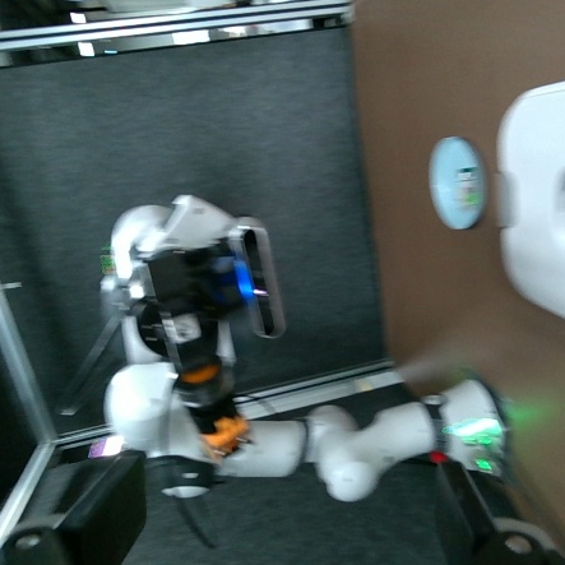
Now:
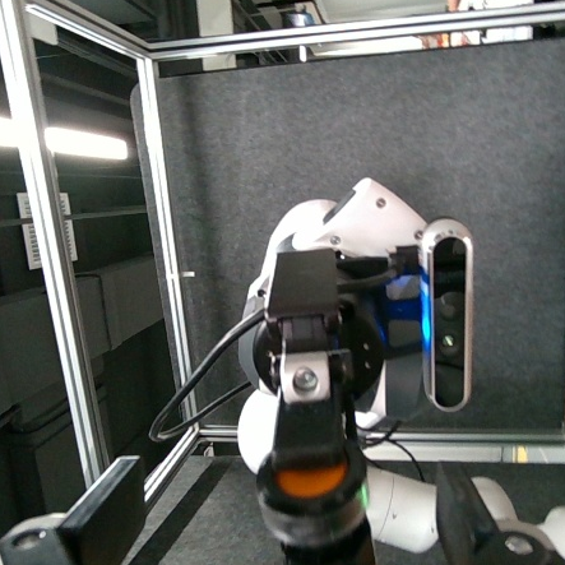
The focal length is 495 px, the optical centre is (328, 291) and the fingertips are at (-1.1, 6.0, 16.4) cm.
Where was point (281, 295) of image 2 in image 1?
[159, 287]
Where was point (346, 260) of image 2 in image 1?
[186, 254]
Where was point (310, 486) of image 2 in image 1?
[200, 377]
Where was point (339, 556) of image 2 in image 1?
[220, 409]
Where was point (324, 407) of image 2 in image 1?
[199, 341]
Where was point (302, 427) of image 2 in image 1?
[190, 352]
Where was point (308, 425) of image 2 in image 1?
[192, 350]
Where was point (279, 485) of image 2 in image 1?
[184, 380]
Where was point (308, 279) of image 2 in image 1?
[172, 274]
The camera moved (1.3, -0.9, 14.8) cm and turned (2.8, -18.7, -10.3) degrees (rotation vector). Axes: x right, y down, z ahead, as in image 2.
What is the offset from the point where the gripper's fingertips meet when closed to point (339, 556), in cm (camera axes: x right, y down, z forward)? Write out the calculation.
Match in image 1: (220, 409)
Lens distortion: small
Corrected for the turn = (220, 409) rotated by (-2.8, 18.7, 10.3) degrees = (361, 425)
Disparity in y = 425 - 556 = -131 px
Pixels from centre = 425 - 291 = 134 px
Depth = (focal length * move down - pixels from centre * move ahead) / disparity = (495 * (-0.9) - 134 * 14.8) / (-131) = (-445.5 - 1983.2) / (-131) = -2428.7 / (-131) = 18.5 cm
Right of the camera = (x - centre x) * depth / focal length = (339 - 328) * 18.5 / 495 = 0.4 cm
Down from the camera = (y - centre y) * depth / focal length = (556 - 291) * 18.5 / 495 = 9.9 cm
From the fingertips = (right, down, depth) - fingertips = (0.4, 9.9, 18.5) - (-1.1, 6.0, 16.4) = (1.5, 3.9, 2.1) cm
Would the fingertips close on that exact spot? no
